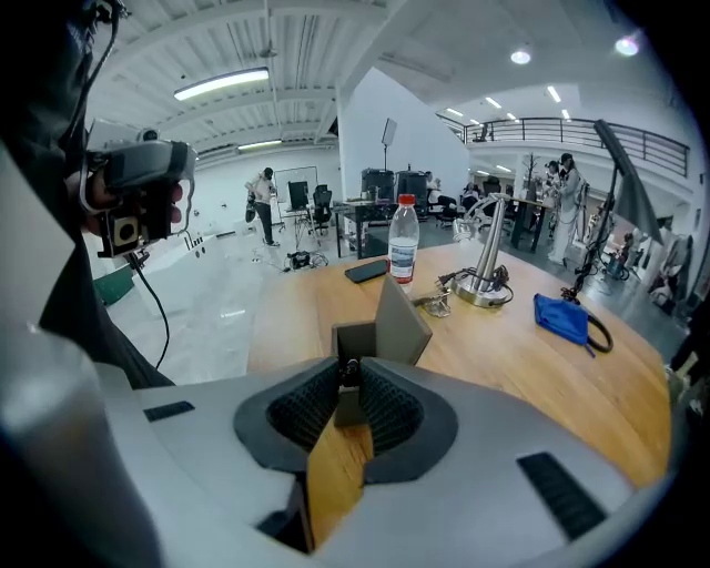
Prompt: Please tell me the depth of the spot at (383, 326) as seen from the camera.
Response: around 0.17 m

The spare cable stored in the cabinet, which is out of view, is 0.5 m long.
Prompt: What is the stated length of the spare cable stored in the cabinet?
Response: The spare cable is stated to be 0.5 m long.

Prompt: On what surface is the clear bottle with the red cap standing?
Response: On the wooden table

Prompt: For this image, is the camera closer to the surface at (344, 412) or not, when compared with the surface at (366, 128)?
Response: yes

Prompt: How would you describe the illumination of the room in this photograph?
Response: The room is brightly lit by artificial lights mounted on the ceiling.

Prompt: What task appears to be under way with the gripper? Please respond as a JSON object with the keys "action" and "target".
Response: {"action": "grasping or handling", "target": "small grey-brown box with an open lid"}

